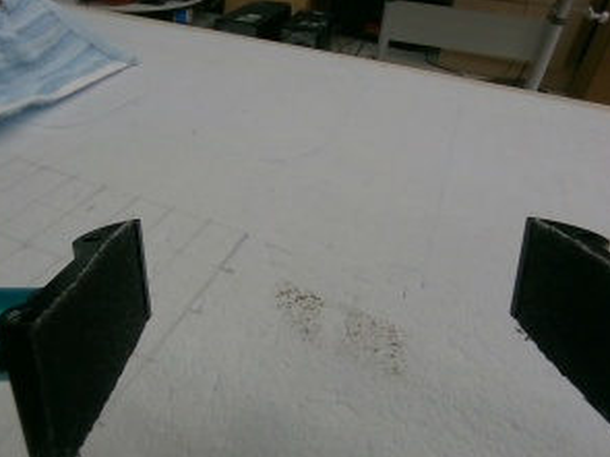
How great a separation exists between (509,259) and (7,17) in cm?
33.9

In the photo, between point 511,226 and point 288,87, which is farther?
point 288,87

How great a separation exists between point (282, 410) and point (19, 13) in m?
0.324

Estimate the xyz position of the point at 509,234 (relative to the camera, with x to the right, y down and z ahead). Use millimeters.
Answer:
(95, 3, 213)

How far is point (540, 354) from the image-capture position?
0.520 feet

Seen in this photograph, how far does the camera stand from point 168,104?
0.968 feet

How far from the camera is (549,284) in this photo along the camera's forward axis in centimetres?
9.0

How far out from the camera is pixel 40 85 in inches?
11.76

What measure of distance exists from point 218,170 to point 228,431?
5.59 inches

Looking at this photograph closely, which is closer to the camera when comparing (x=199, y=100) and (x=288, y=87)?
(x=199, y=100)

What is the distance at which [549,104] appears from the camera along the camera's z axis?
34.9 cm

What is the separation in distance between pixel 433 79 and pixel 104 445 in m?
0.351

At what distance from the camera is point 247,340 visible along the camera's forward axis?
151 mm

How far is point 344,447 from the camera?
12.6 cm

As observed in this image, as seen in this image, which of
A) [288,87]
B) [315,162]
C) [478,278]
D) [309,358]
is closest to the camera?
[309,358]

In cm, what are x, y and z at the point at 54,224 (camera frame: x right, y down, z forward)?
(-10.9, -0.2, 18.9)

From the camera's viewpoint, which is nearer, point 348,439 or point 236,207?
point 348,439

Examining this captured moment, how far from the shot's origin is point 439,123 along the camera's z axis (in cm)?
30.5

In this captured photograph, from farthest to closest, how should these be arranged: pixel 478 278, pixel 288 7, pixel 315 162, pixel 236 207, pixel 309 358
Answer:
pixel 288 7 > pixel 315 162 > pixel 236 207 > pixel 478 278 > pixel 309 358

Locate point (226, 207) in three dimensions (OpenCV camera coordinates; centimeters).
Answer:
(-3.7, -1.0, 21.0)

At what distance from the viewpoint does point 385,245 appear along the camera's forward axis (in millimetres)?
199

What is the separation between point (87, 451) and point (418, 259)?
0.138 meters

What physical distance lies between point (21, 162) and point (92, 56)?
16.7cm
